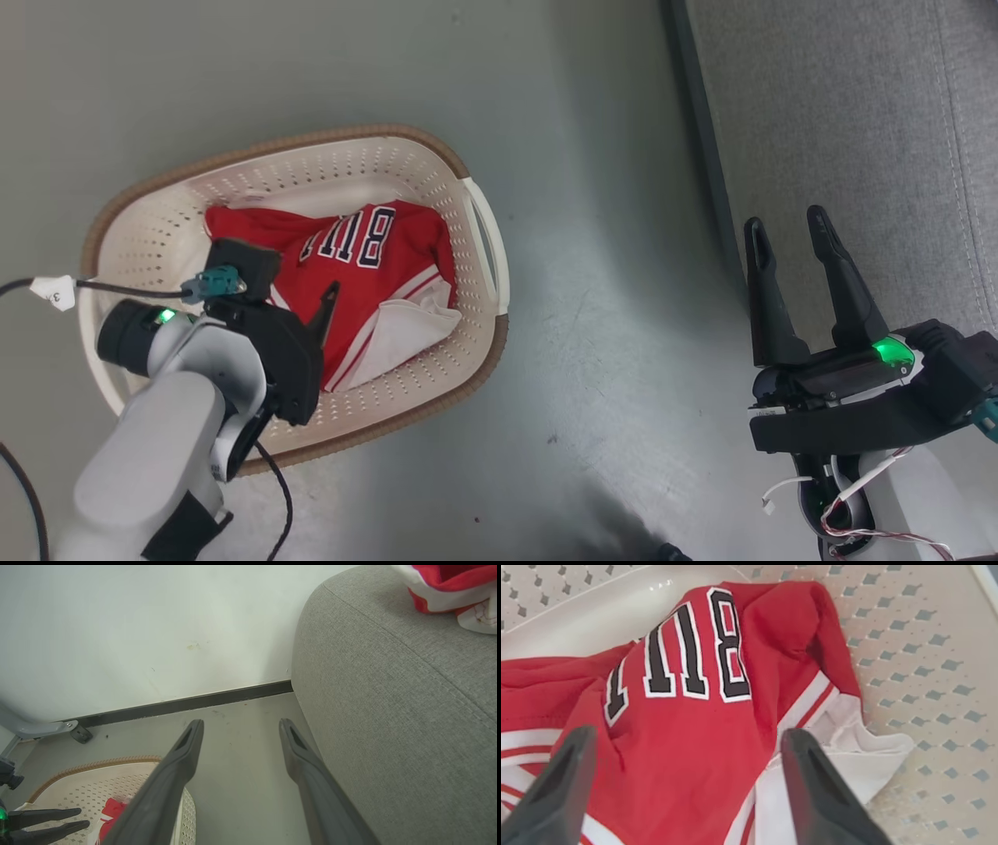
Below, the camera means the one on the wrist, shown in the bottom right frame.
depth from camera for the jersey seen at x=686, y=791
18 cm
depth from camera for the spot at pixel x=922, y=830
21 cm
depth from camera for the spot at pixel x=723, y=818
19 cm
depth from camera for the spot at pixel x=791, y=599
23 cm
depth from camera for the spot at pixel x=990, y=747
21 cm
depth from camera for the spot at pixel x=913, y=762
24 cm
